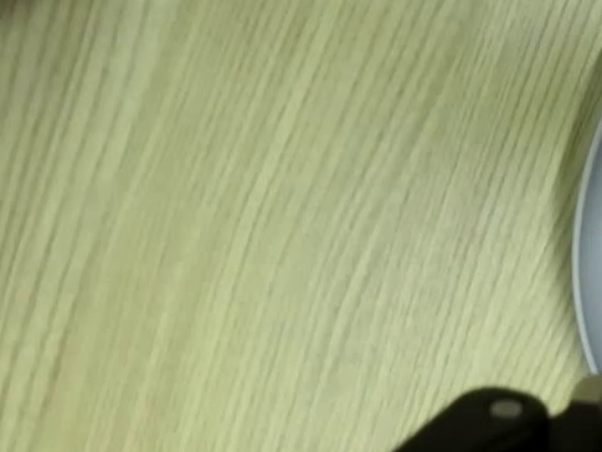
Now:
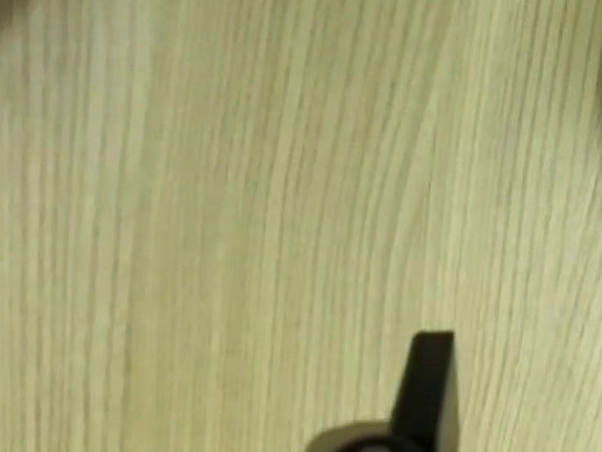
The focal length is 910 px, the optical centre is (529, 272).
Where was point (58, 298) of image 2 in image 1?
out of view
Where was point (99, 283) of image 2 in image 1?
[44, 286]
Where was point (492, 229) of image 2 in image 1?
[446, 281]
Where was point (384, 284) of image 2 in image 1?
[335, 320]
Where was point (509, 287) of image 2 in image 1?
[452, 336]
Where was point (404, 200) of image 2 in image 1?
[369, 244]
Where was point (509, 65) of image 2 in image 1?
[488, 136]
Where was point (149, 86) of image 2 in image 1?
[141, 101]
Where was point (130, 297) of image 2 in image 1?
[75, 304]
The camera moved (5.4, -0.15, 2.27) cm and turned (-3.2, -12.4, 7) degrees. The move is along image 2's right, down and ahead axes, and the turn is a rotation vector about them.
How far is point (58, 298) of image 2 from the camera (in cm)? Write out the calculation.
Same point in image 1: out of view, so can't triangulate
Depth ≈ 31.0 cm
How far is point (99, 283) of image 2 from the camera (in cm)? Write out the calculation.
Same point in image 1: (44, 286)
Lens distortion: small
Without the rotation = (44, 286) rotated by (3.2, 12.4, -7) degrees = (276, 279)
Parallax in x = 276 − 99 = 177 px
Pixels from centre = 276 − 529 = -253 px
Depth = (focal length × move right − pixels from centre × move ahead) / parallax = (910 × 5.4 − (-253) × 2.27) / 177 = (4914 − (-574.31)) / 177 = 5488.31 / 177 = 31.0 cm
